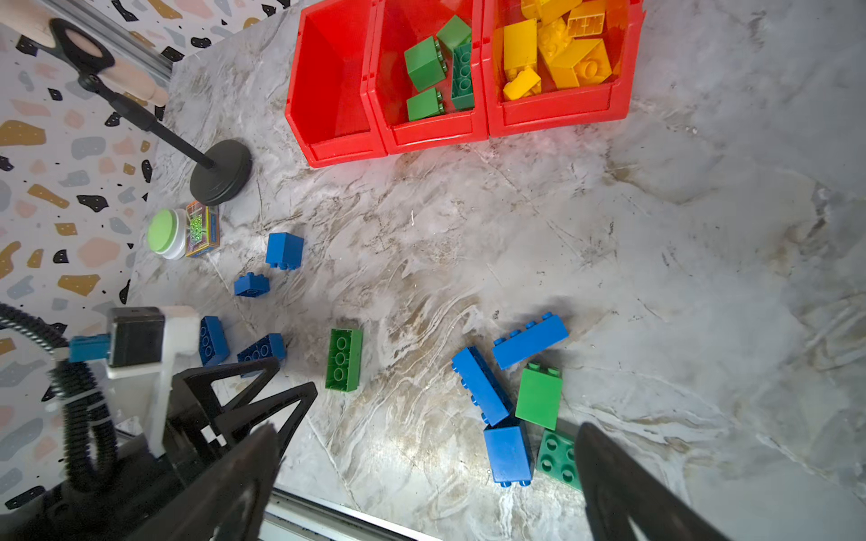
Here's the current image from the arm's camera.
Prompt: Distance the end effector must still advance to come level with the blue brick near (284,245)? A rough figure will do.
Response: 31 centimetres

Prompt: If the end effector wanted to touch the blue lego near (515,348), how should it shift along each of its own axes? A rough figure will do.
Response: Right 8 centimetres, then down 9 centimetres, then forward 14 centimetres

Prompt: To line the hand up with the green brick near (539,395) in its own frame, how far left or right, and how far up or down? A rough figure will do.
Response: Right 10 centimetres, then down 11 centimetres

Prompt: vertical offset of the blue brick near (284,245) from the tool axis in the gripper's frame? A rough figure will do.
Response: Down 7 centimetres

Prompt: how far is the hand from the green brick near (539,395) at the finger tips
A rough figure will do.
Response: 19 centimetres

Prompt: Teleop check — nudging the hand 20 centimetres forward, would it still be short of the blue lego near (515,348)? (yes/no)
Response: No

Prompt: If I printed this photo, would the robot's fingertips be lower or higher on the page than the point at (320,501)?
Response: Higher

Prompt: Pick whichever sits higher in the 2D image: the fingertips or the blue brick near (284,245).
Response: The blue brick near (284,245)

